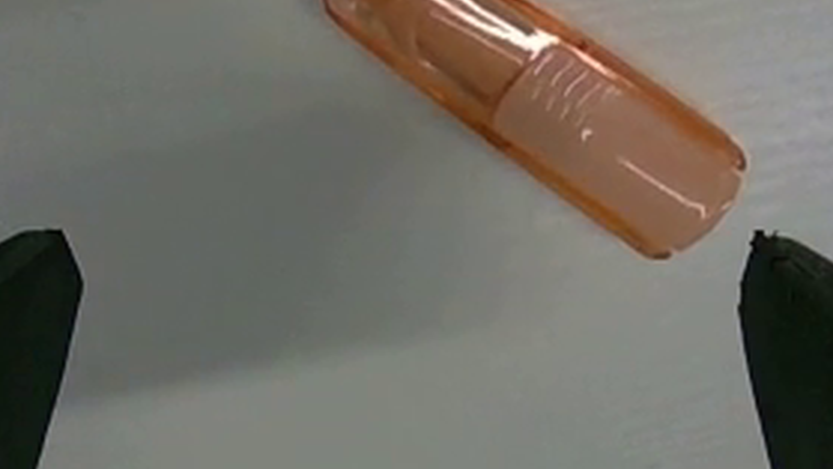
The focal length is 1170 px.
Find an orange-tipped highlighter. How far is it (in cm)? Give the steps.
Pixel: (589, 123)
Opposite edges: (487, 138), (568, 26)
Span in the image = sqrt((568 - 487)^2 + (138 - 26)^2) = 138 px
Physical span ≈ 2.4 cm
Distance = focal length * physical span / span in the image = 1170 * 2.4 / 138 = 20.3 cm
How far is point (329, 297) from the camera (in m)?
0.221
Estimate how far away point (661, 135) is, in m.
0.209
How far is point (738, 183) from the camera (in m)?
0.215
